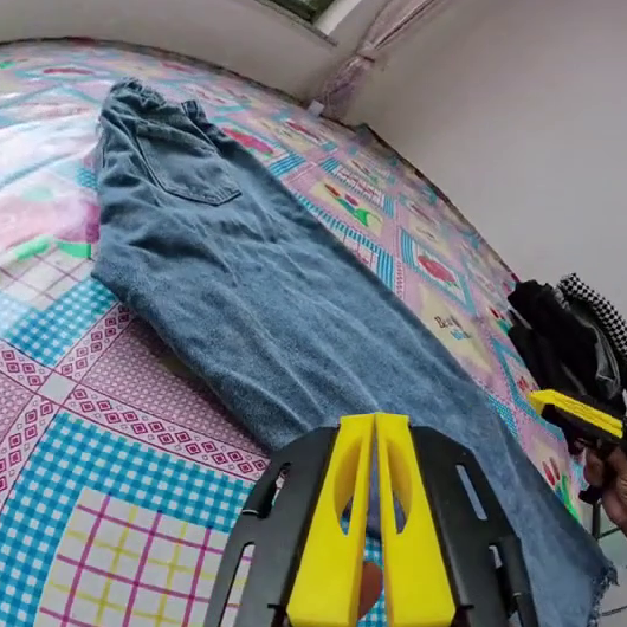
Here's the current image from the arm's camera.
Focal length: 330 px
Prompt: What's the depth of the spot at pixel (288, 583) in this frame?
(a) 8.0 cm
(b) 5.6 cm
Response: b

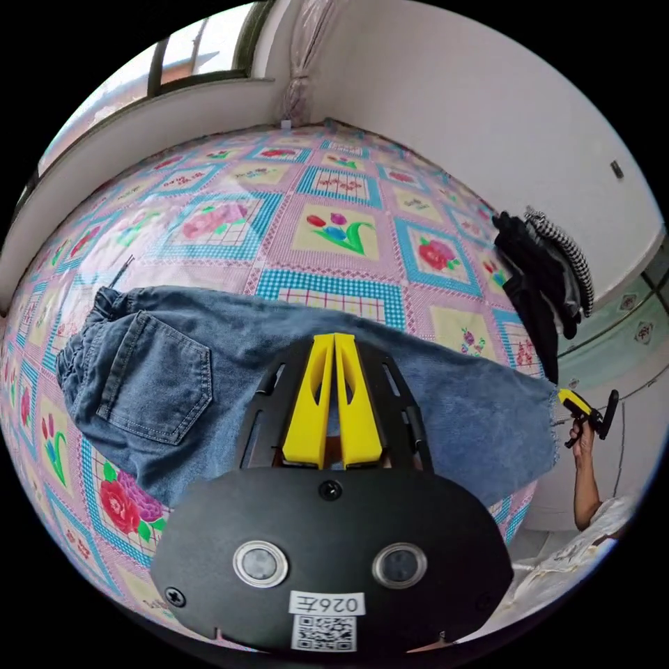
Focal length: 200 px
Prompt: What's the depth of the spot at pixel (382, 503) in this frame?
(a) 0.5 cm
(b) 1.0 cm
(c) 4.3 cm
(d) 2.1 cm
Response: c

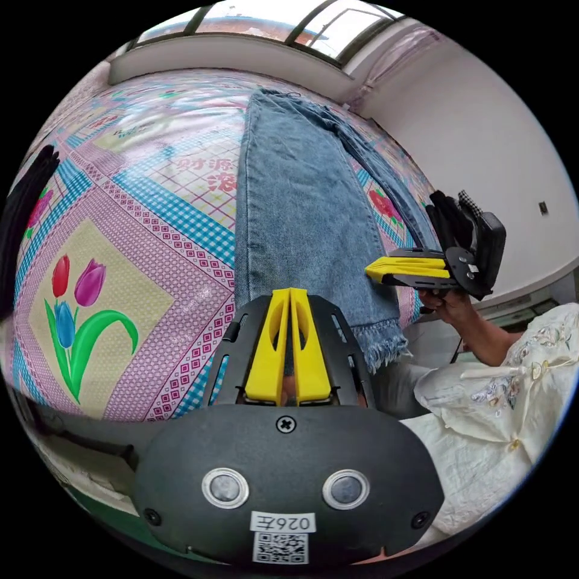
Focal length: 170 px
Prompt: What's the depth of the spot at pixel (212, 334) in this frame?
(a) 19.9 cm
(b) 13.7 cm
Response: b

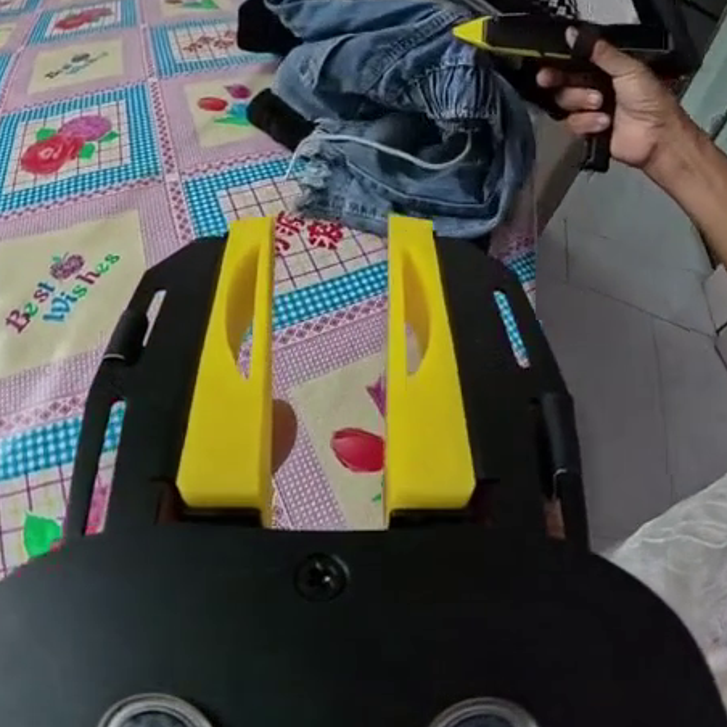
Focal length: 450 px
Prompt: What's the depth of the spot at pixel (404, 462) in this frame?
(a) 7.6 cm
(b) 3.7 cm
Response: a

